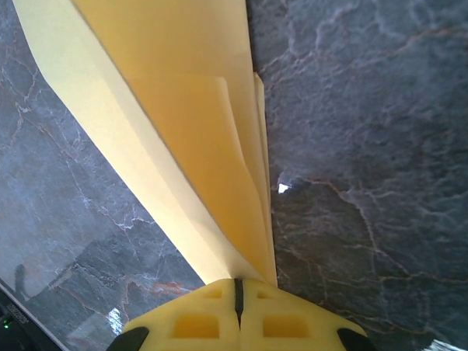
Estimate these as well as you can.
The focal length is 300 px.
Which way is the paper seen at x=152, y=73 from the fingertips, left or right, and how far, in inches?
0.9 inches to the left
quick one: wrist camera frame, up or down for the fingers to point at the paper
up
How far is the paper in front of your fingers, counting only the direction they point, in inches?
0.5 inches
